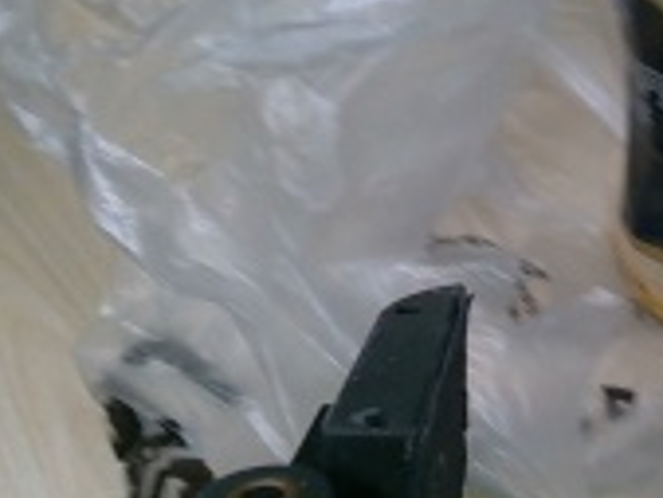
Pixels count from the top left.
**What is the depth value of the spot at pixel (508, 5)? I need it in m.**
0.204 meters

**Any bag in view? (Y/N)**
Y

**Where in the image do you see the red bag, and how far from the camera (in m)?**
I don't see a red bag.

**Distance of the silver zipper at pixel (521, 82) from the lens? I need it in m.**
I can't tell, because I don't see any silver zipper.

